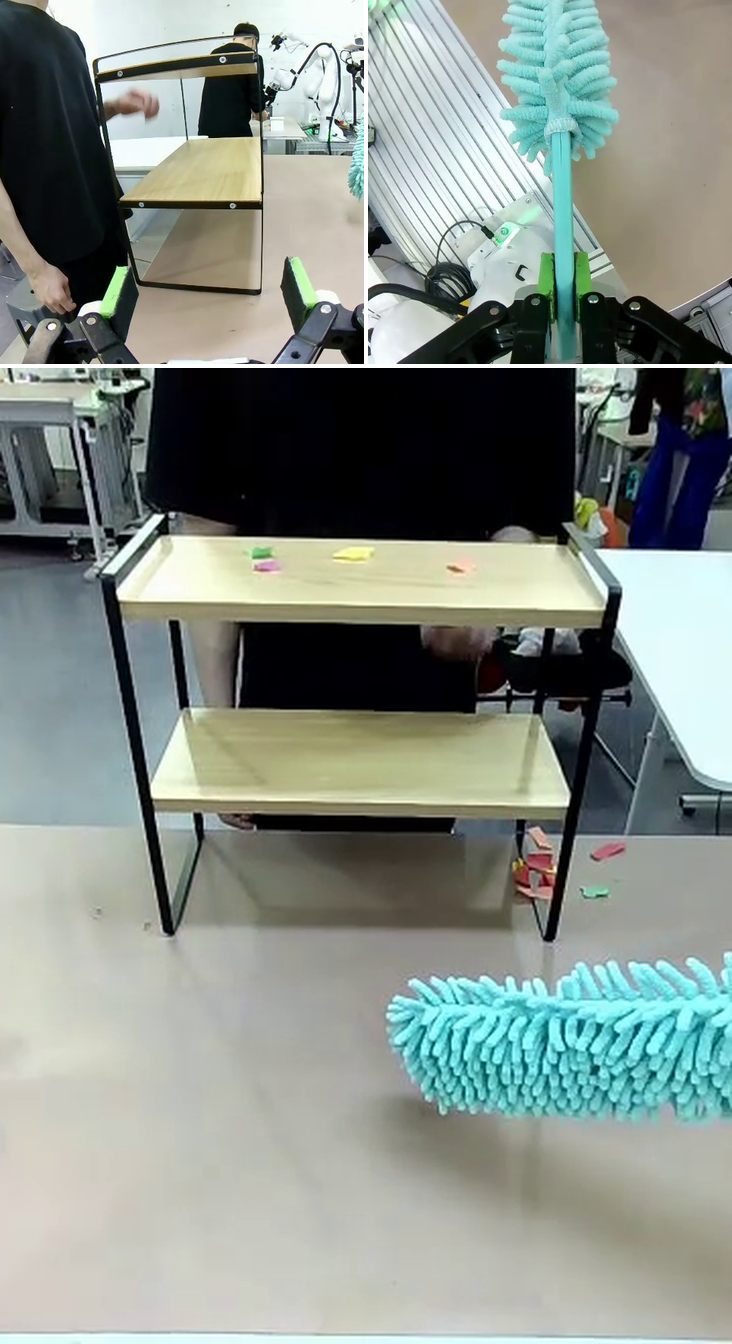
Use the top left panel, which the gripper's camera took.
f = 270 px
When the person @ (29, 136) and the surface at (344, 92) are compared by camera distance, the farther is the surface at (344, 92).
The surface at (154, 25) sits 293 centimeters from the camera.
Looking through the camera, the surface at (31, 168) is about 47 centimeters away.
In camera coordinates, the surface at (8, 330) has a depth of 126 centimeters.
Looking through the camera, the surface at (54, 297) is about 46 centimeters away.
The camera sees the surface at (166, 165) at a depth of 52 centimeters.
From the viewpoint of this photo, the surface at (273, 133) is 184 centimeters away.
